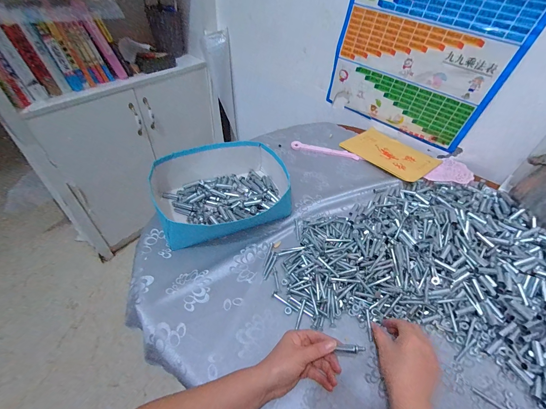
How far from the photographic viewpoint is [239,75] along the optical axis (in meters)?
1.25

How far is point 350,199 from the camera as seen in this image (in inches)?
26.82

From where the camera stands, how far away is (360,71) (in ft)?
2.79

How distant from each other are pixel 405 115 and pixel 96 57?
1113 millimetres

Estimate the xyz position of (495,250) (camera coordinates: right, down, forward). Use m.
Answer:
(0.460, 0.094, 0.535)

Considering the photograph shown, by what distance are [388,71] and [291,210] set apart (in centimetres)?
55.2

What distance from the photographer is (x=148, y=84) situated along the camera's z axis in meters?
1.06

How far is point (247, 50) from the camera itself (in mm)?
1153

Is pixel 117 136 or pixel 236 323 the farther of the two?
pixel 117 136

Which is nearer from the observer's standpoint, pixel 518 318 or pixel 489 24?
pixel 518 318

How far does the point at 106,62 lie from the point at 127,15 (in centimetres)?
21.9

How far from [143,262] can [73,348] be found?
36.55 inches

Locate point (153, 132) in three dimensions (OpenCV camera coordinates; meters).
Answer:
(-0.574, -0.345, 1.252)

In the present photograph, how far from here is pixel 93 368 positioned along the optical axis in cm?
102.6

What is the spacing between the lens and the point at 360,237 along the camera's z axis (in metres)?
0.56

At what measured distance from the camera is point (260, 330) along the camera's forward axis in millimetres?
449

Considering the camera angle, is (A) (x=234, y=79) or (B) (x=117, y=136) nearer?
(B) (x=117, y=136)

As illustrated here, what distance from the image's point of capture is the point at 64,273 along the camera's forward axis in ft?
4.21

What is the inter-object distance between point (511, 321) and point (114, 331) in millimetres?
1340

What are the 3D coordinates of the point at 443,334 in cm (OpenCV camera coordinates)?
(30.0, 23.0, 45.7)

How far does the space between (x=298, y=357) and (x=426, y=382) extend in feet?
0.58

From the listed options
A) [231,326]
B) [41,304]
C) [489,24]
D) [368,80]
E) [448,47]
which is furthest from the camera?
[41,304]

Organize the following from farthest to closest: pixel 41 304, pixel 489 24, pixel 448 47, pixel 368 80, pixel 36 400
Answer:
pixel 41 304, pixel 36 400, pixel 368 80, pixel 448 47, pixel 489 24
